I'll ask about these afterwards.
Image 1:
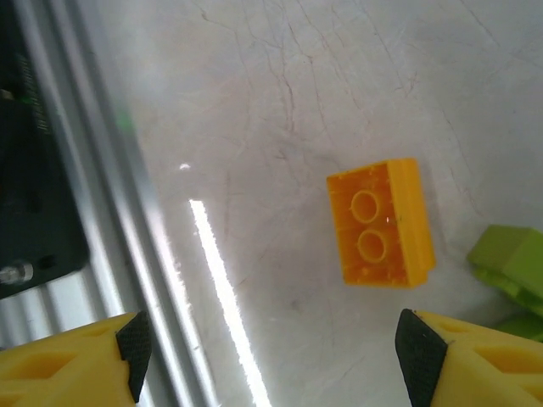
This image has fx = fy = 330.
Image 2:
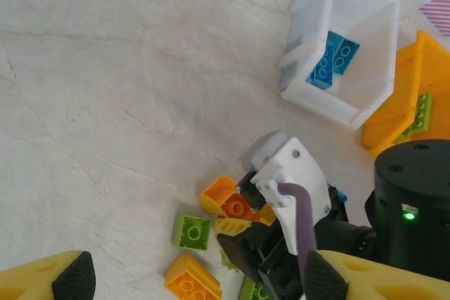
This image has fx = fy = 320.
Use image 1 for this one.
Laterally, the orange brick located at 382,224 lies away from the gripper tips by 42 millimeters to the right.
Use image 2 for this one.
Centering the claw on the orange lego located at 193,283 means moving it 4 millimeters to the left and 175 millimeters down.
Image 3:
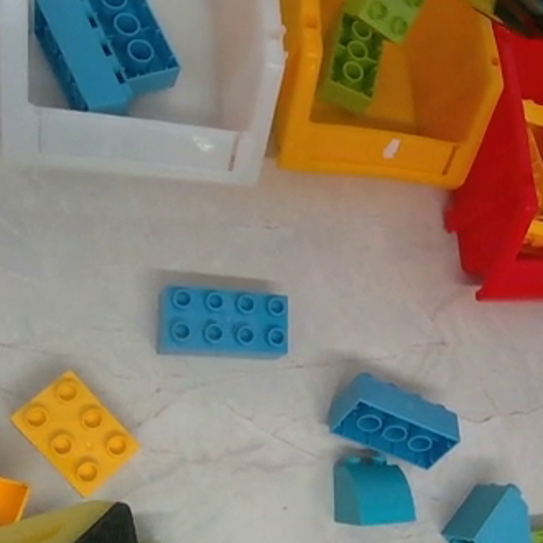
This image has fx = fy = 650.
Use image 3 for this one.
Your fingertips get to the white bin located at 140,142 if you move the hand 97 millimeters to the left, 2 millimeters up and 239 millimeters forward.
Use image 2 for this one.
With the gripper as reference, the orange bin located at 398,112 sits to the right.
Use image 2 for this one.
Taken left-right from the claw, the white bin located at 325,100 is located 156 millimeters to the right.
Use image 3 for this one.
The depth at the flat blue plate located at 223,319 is 323 millimeters.
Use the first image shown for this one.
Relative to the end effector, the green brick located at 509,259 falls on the right.
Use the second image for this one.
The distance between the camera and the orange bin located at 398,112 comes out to 408 millimeters.
